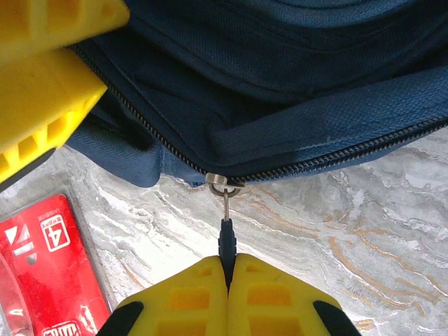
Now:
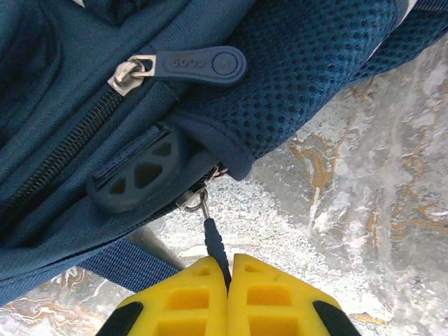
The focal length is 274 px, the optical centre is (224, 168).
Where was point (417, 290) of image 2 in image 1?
out of view
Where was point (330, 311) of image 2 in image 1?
on the gripper
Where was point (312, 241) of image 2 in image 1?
out of view
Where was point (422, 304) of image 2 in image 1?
out of view
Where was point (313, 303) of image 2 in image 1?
on the gripper
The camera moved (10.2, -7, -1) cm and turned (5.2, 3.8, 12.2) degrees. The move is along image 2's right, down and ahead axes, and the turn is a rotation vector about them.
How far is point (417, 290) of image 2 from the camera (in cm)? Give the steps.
In image 1: out of view, so can't triangulate
Estimated depth ≈ 14.2 cm
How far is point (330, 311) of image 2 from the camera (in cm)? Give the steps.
In image 1: it moves with the camera, so can't triangulate
Estimated depth ≈ 6.0 cm
